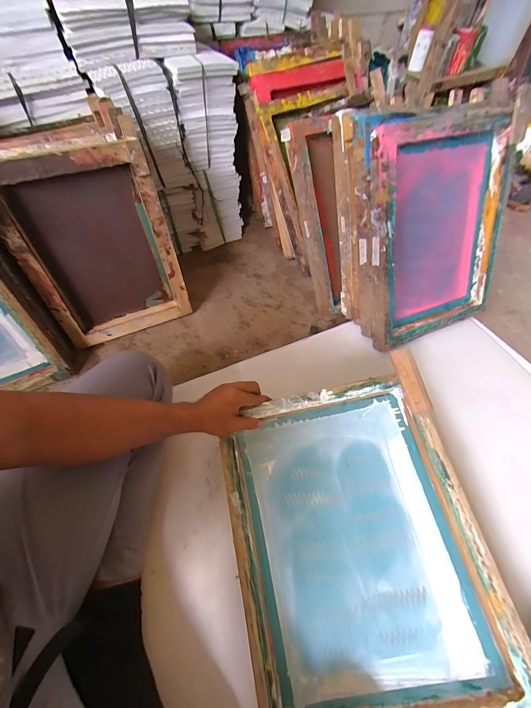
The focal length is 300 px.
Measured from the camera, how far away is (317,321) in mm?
853

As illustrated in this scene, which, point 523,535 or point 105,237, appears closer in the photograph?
point 523,535

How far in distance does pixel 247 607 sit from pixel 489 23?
1.936 m

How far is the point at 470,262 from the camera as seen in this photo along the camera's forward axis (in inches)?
29.44

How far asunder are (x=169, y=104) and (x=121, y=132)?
18.6 centimetres

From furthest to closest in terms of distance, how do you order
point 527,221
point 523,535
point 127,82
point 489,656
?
1. point 527,221
2. point 127,82
3. point 523,535
4. point 489,656

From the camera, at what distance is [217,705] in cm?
40.8

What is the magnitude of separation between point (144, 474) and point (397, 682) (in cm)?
46.1

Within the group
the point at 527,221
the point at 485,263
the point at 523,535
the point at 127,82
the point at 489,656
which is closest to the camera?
the point at 489,656

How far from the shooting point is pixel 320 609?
0.442 meters

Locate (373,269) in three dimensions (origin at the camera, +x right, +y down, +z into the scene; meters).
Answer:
(0.239, -0.187, 0.661)

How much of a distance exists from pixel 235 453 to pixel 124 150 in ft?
1.961

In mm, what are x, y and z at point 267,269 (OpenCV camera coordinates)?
(5, -279, 983)

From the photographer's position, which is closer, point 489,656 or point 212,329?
point 489,656

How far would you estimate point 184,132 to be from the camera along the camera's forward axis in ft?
2.433

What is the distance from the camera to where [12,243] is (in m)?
0.572

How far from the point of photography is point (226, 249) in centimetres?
100.6

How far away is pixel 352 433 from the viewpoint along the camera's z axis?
20.84 inches

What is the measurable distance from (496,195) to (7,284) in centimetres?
105.5

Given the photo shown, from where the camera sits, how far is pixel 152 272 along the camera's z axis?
0.803 m

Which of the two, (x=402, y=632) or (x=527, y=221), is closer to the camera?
(x=402, y=632)

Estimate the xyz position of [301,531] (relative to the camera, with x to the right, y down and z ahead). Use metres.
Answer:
(0.058, 0.288, 0.483)

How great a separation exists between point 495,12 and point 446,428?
1.555m
